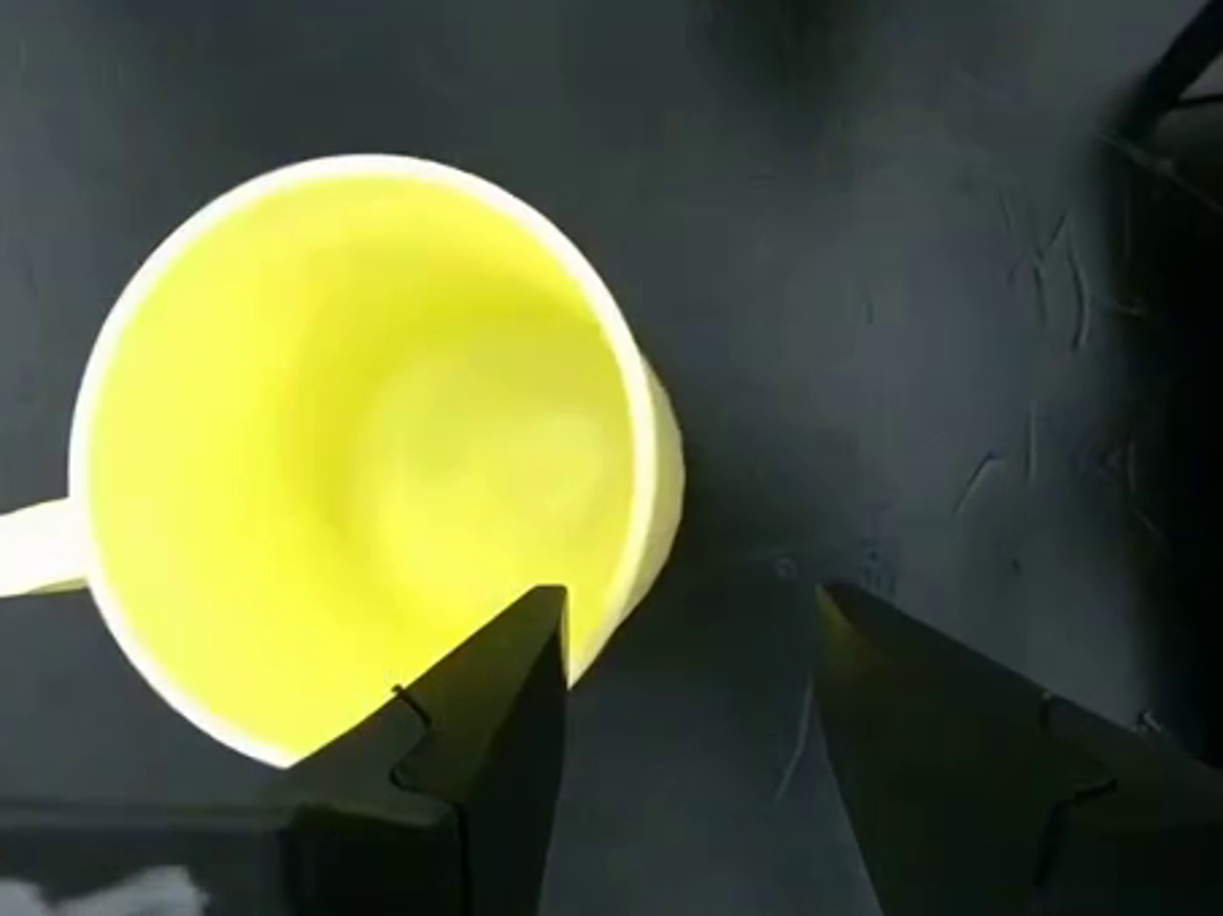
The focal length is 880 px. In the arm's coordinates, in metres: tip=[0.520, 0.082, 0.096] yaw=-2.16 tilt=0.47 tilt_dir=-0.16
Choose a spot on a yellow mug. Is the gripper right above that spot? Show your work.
Yellow mug: pixel (373, 428)
Going straight down, the gripper lands at: (733, 578)
Error right in the picture ≈ -0.070 m
Error up in the picture ≈ 0.030 m
Picture right, in the arm's axes = (cos(yaw), sin(yaw)) = (cos(-2.16), sin(-2.16)) = (-0.556, -0.831)
Picture up, in the arm's axes = (-sin(yaw), cos(yaw)) = (0.831, -0.556)
Move = error right × picture right + error up × picture up = -0.070 × (-0.556, -0.831) + 0.030 × (0.831, -0.556) = (0.064, 0.041) m
New position = tip + move = (0.520, 0.082) + (0.064, 0.041) = (0.584, 0.123) m
Distance to move = √(0.064² + 0.041²) = 0.076 m
Lined up (within 0.02 m)? 0.076 ≥ 0.02, so no
